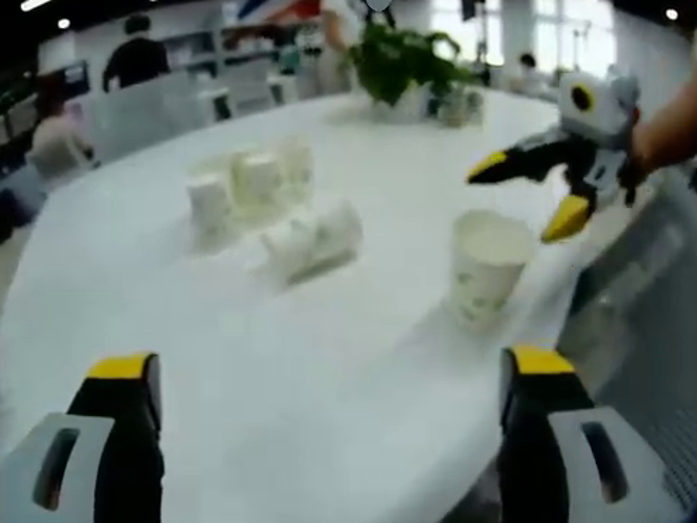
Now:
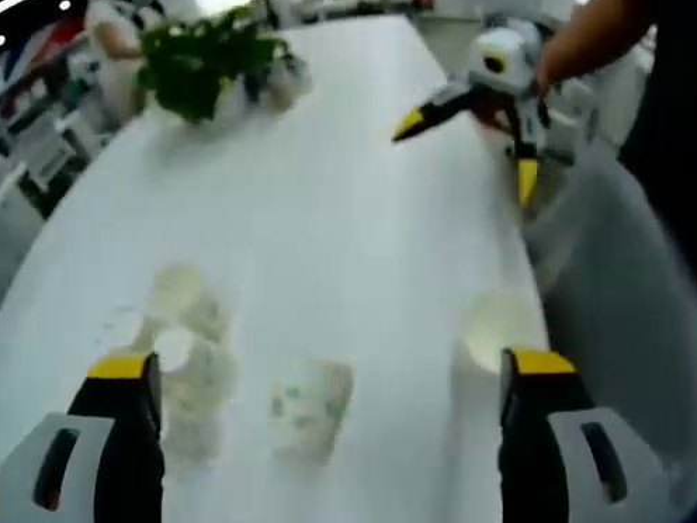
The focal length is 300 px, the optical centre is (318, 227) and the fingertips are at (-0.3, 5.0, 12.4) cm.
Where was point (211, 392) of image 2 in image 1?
[258, 210]
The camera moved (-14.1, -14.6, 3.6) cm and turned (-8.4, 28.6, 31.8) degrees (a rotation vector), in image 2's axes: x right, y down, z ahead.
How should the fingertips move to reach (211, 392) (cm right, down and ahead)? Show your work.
In image 1: (258, 210)
Lens distortion: too large to triangulate
Depth by eye ~ 25.8 cm
Right of the camera ~ -10.9 cm
Down from the camera ~ 16.9 cm
Offset = (right, down, depth) - fingertips = (-10.9, 16.9, 25.8) - (-0.3, 5.0, 12.4) = (-10.6, 11.9, 13.4) cm
Between the fingers? no
